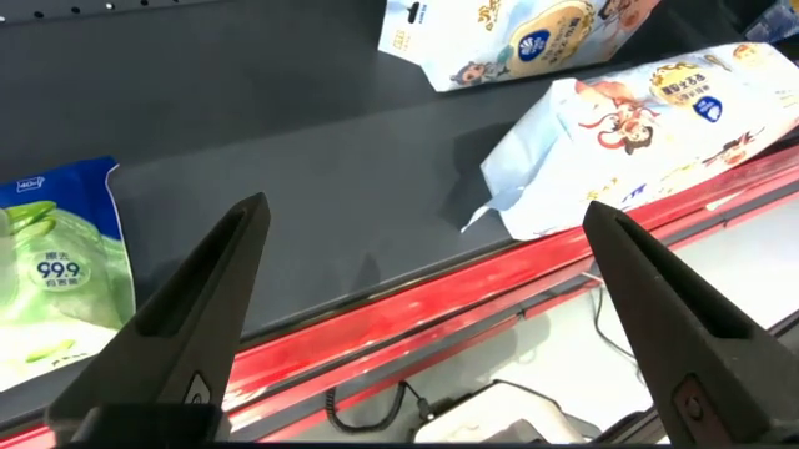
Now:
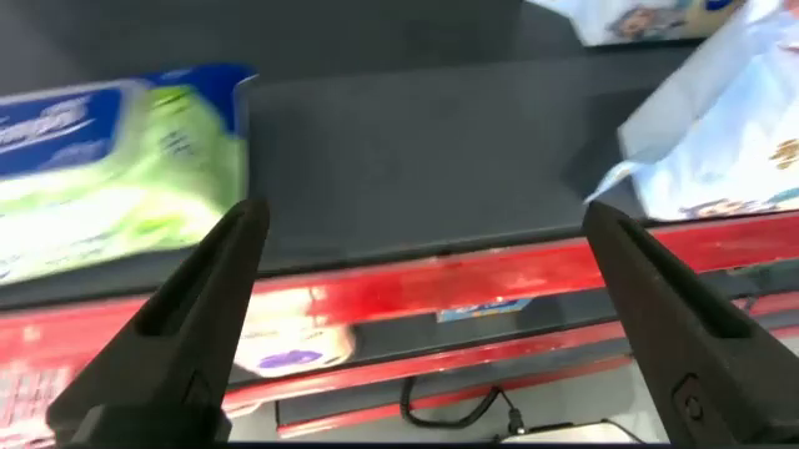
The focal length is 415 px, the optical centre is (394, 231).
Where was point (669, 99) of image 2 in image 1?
[509, 152]
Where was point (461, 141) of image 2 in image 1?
[347, 200]
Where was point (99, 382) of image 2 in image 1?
on the gripper
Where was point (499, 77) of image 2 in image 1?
[370, 133]
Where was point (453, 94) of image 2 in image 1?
[331, 154]
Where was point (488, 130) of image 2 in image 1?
[369, 185]
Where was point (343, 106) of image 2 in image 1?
[226, 181]
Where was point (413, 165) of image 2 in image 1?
[308, 231]
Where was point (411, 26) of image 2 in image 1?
[277, 88]
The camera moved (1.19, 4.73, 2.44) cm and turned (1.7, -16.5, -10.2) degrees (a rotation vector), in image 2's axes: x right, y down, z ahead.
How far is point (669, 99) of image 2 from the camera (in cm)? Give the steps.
Match in image 1: (509, 152)
Lens distortion: small
Without the rotation = (509, 152) rotated by (-1.7, 16.5, 10.2) degrees = (665, 191)
Parallax in y = 191 - 99 = 92 px
Pixels from centre = 191 - 231 = -40 px
Depth = (focal length · move down - pixels from centre · move ahead) / parallax = (415 · 4.73 - (-40) · 2.44) / 92 = (1962.95 - (-97.6)) / 92 = 2060.55 / 92 = 22.4 cm
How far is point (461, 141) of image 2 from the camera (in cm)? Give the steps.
Match in image 1: (347, 200)
Lens distortion: small
Without the rotation = (347, 200) rotated by (-1.7, 16.5, 10.2) degrees = (472, 215)
Parallax in y = 215 - 141 = 74 px
Pixels from centre = 215 - 231 = -16 px
Depth = (focal length · move down - pixels from centre · move ahead) / parallax = (415 · 4.73 - (-16) · 2.44) / 74 = (1962.95 - (-39.04)) / 74 = 2001.99 / 74 = 27.1 cm
